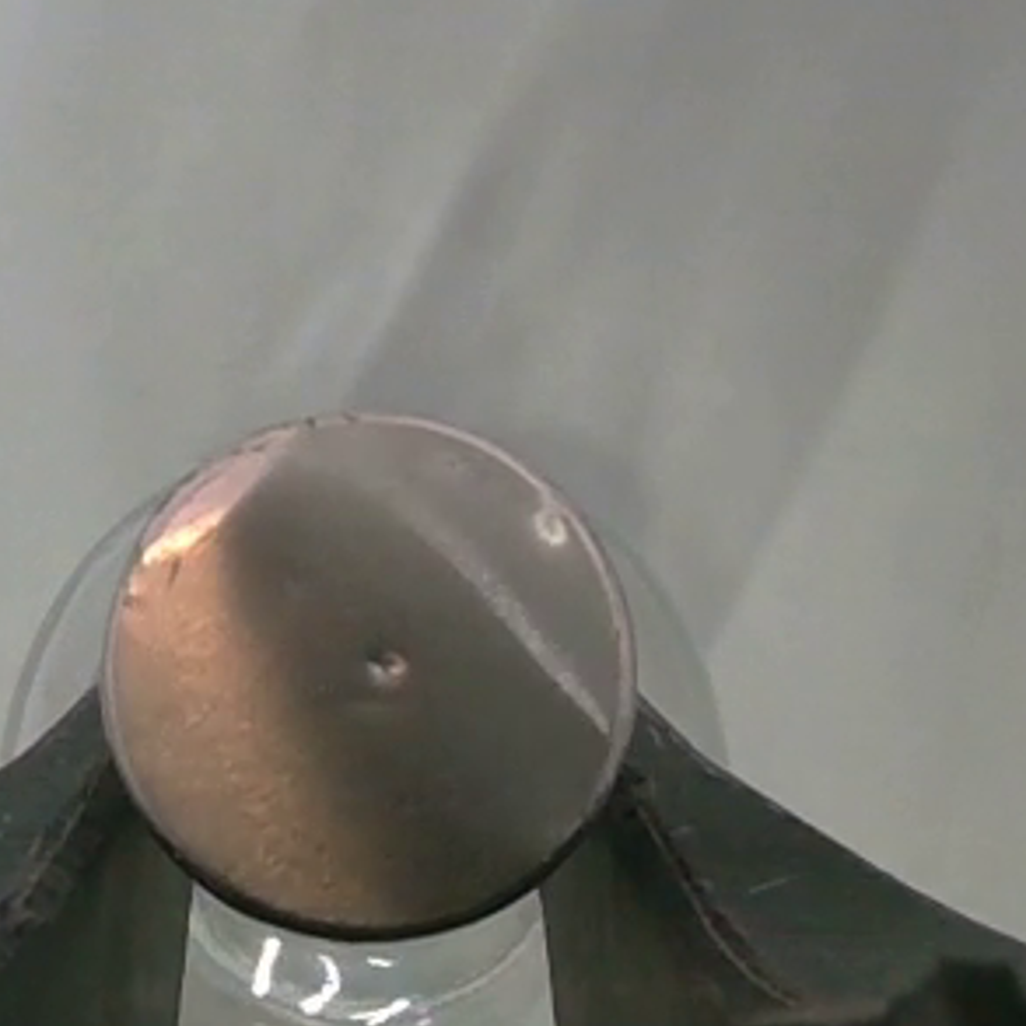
the silver cap est. width:
1.5 inches
camera depth of the silver cap:
4.2 inches
